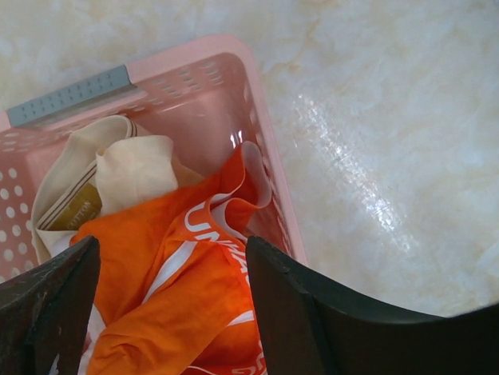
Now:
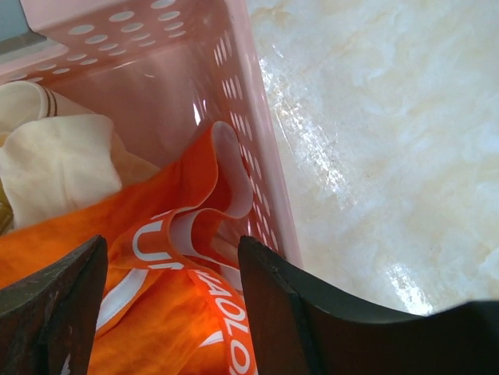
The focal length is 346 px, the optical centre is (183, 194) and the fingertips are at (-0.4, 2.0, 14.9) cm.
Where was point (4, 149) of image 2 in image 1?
[103, 157]
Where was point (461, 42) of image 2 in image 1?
[434, 81]
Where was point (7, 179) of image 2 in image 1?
[100, 181]
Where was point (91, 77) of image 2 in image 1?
[158, 113]
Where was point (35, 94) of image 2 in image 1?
[123, 123]
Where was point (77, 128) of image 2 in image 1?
[149, 145]
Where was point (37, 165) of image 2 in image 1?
[120, 171]
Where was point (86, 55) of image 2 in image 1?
[157, 98]
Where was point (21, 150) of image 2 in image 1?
[112, 160]
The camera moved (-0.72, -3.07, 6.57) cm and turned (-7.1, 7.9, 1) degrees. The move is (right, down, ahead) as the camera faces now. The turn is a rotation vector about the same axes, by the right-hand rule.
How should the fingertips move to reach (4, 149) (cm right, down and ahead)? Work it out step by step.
Same point in image 1: (103, 157)
Lens distortion: small
With the camera's turn undone = (103, 157) rotated by (7.1, -7.9, -1) degrees = (47, 112)
Parallax in x = 47 - 4 = 43 px
Pixels from centre = 47 - 183 = -136 px
Depth = (focal length * move right - pixels from centre * move ahead) / parallax = (346 * (-0.72) - (-136) * 6.57) / 43 = (-249.12 - (-893.52)) / 43 = 644.4 / 43 = 15.0 cm
Right of the camera = (x - centre x) * depth / focal length = (4 - 183) * 15.0 / 346 = -7.8 cm
Down from the camera = (y - centre y) * depth / focal length = (149 - 194) * 15.0 / 346 = -2.0 cm
Offset = (right, down, depth) - fingertips = (-7.8, -2.0, 15.0) - (-0.4, 2.0, 14.9) = (-7.4, -4.0, 0.1) cm
Would closing now pinch that exact spot? no
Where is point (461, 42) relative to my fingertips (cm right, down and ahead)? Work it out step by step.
Same point in image 1: (434, 81)
Lens distortion: small
With the camera's turn undone = (434, 81) rotated by (7.1, -7.9, -1) degrees = (375, 39)
Parallax in x = 375 - 461 = -86 px
Pixels from centre = 375 - 183 = 192 px
Depth = (focal length * move right - pixels from centre * move ahead) / parallax = (346 * (-0.72) - 192 * 6.57) / (-86) = (-249.12 - 1261.44) / (-86) = -1510.56 / (-86) = 17.6 cm
Right of the camera: about 14.3 cm
Down from the camera: about -7.8 cm
Offset = (right, down, depth) - fingertips = (14.3, -7.8, 17.6) - (-0.4, 2.0, 14.9) = (14.7, -9.8, 2.7) cm
Would closing now pinch that exact spot? no
